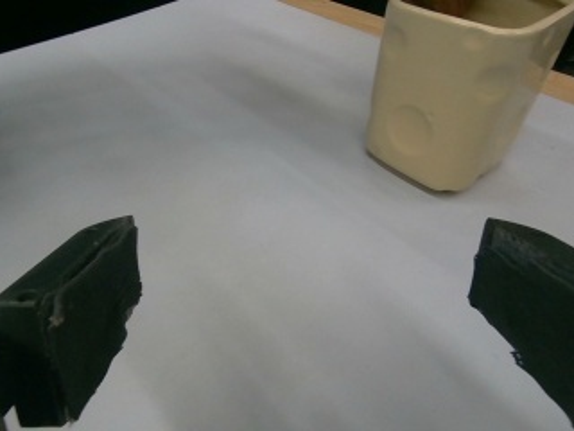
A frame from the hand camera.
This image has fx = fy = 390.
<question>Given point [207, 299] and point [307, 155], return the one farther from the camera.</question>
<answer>point [307, 155]</answer>
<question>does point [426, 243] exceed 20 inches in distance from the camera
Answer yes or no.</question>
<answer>No.</answer>
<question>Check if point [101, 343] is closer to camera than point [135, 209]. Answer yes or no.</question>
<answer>Yes.</answer>
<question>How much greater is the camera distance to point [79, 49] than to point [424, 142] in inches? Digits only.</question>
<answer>7.6</answer>
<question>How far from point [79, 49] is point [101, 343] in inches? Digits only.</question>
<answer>18.5</answer>
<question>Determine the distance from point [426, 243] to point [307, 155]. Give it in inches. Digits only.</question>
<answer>4.3</answer>
